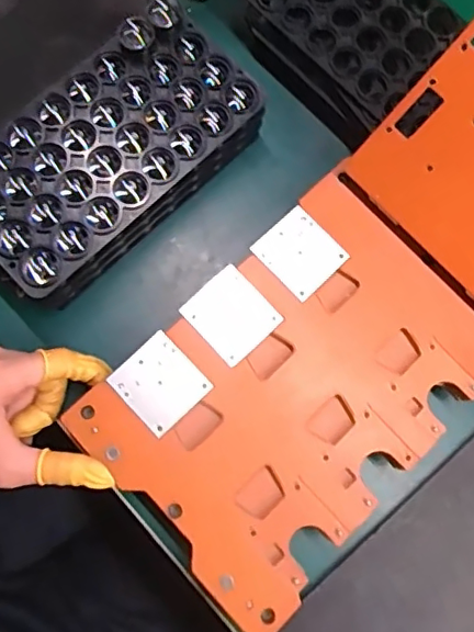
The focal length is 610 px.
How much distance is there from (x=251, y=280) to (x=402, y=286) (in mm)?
96

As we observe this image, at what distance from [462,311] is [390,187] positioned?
0.296 ft

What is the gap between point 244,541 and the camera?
1.181 feet

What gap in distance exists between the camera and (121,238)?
0.374 m

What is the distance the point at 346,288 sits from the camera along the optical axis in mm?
392

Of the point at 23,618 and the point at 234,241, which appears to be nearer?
the point at 234,241

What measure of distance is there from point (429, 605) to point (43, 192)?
0.342 meters

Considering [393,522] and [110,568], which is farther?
[110,568]

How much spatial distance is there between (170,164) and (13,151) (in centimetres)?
9.6

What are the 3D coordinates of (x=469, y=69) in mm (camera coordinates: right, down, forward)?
(128, -136, 335)

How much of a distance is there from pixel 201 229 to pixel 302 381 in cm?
13.0

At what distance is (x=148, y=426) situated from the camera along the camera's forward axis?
0.368 meters

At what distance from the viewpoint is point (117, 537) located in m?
0.550

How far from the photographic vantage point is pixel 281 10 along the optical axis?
0.406 m

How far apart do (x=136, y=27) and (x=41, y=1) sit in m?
0.100

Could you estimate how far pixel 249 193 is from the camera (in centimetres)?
43.2

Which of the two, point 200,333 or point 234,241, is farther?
point 234,241

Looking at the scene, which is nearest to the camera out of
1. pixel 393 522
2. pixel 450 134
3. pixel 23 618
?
pixel 450 134

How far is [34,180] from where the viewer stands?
0.366 m

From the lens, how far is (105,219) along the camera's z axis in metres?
0.365

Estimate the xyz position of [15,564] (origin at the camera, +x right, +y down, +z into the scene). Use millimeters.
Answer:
(-188, 210, 531)

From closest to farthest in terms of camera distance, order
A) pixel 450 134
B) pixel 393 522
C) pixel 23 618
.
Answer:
pixel 450 134 < pixel 393 522 < pixel 23 618

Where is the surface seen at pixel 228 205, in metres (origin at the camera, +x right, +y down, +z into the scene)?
(-0.006, -0.078, 0.432)
